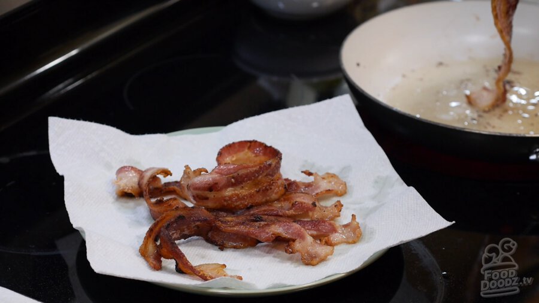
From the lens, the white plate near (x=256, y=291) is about 67.5 cm away.
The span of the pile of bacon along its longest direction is 18.8 cm.
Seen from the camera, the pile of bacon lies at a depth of 76.8 cm.
